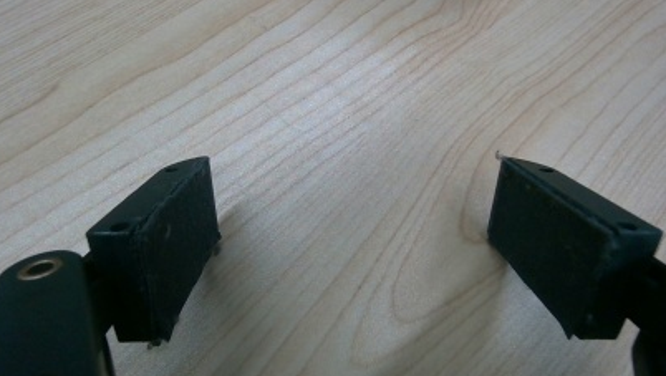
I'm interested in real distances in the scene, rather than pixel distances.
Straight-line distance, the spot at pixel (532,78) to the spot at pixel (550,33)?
Roughly 2.5cm
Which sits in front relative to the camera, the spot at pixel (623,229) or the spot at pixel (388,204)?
The spot at pixel (623,229)
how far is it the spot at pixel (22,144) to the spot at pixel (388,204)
Roughly 11.6cm
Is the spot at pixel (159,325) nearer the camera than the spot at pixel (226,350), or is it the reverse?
The spot at pixel (159,325)
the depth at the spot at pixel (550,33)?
Roughly 13.6cm
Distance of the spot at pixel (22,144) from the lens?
Roughly 11.2cm
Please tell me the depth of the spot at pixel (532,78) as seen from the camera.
Roughly 12.7cm
